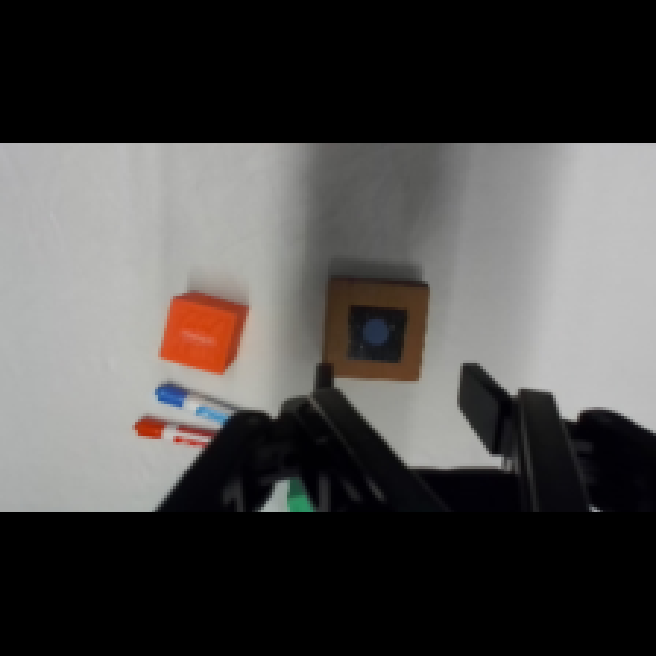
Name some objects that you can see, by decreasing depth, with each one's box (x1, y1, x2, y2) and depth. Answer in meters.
red marker: [135, 419, 217, 448]; 0.352 m
blue marker: [155, 384, 234, 425]; 0.348 m
brown wooden box: [322, 278, 430, 381]; 0.310 m
orange box: [161, 293, 249, 375]; 0.301 m

